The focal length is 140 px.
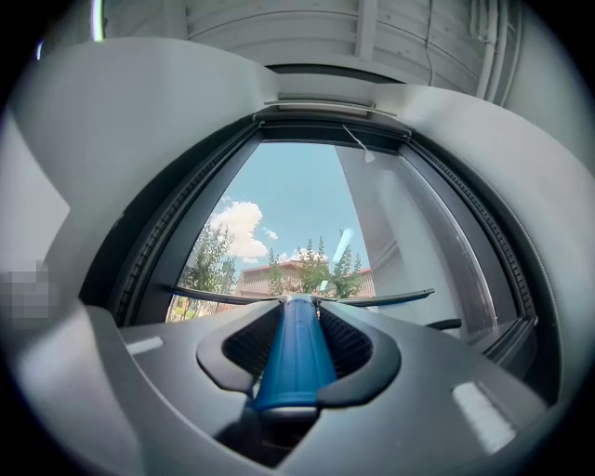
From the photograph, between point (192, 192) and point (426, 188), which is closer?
point (192, 192)

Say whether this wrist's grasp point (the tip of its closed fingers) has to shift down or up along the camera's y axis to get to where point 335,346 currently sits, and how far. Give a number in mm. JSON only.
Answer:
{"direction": "down", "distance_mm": 19}

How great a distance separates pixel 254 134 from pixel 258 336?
1.967ft

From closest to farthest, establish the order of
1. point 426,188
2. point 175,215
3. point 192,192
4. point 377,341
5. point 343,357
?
point 377,341, point 343,357, point 175,215, point 192,192, point 426,188

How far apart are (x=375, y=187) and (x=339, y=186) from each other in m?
0.144

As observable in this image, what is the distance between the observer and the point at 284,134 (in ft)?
1.739

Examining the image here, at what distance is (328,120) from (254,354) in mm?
679

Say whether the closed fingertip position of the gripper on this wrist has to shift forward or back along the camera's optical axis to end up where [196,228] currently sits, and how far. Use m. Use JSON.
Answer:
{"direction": "forward", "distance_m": 0.127}

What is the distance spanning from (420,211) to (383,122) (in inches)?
29.43

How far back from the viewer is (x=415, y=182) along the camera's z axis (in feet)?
1.457

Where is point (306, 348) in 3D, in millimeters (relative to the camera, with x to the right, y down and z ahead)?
(3, 60, 62)

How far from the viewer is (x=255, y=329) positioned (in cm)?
6.7

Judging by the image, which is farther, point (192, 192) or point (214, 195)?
point (214, 195)

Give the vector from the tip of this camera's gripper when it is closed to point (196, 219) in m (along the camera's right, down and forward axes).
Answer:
(-0.190, -0.079, 0.124)

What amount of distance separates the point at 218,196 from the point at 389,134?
2.237 ft

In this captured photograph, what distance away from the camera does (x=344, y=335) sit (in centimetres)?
6.7

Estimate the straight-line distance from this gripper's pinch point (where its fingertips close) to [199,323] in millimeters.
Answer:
69

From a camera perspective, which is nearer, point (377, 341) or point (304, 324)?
point (377, 341)

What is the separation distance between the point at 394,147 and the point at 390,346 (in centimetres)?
77.3

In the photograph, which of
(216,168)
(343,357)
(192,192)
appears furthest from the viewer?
(216,168)

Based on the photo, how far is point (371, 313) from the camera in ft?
0.222

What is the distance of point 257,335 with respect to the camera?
0.224 ft

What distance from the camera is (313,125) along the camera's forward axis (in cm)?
47.8

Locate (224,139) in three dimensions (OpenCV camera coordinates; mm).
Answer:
(-216, -267, 328)

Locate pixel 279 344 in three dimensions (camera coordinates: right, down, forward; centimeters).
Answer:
(-1.2, 6.3, 6.7)

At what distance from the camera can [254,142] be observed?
0.465 metres

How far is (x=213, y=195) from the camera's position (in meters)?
0.278
